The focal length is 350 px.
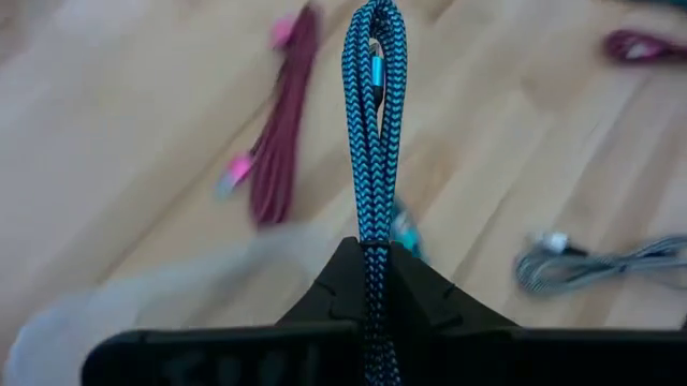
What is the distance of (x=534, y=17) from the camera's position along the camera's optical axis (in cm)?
30.8

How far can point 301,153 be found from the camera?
25.1 centimetres

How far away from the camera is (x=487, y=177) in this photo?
0.28 meters

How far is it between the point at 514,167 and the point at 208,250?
0.24m

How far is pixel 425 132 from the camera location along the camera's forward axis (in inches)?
10.73

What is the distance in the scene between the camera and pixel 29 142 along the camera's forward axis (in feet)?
0.71

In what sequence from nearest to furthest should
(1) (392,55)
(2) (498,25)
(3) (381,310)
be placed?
(3) (381,310) → (1) (392,55) → (2) (498,25)

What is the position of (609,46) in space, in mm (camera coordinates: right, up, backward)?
(240, 137, -314)

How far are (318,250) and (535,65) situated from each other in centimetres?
24.6

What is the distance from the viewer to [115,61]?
0.766 ft

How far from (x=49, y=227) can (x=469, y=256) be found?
28.4 cm

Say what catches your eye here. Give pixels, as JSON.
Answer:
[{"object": "bundled blue braided USB cable", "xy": [373, 129]}]

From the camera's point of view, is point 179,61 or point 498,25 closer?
point 179,61

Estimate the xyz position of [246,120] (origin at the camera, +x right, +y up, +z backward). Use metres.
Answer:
(-0.071, 0.054, -0.246)

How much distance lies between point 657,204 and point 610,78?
0.12 metres

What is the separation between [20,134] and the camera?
216 millimetres

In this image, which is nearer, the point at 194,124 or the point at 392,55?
the point at 392,55

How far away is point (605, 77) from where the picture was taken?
316 mm
